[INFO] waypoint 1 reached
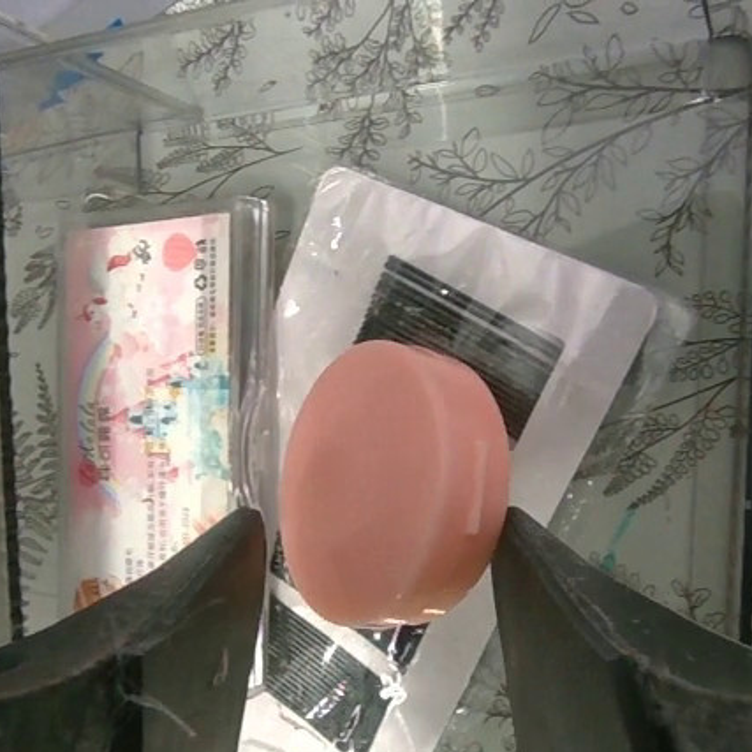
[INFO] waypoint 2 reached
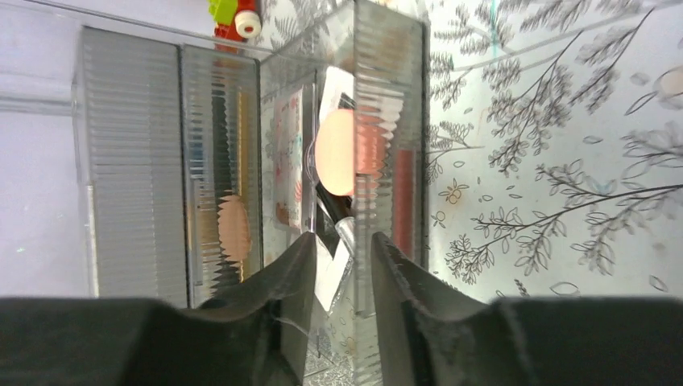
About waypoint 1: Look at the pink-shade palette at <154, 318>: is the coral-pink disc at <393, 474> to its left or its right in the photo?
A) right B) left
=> A)
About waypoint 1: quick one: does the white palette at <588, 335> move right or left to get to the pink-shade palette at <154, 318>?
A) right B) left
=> B)
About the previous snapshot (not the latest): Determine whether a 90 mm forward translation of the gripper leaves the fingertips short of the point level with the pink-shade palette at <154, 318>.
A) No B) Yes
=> A)
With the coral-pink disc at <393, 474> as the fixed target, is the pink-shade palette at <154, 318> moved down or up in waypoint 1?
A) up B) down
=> B)
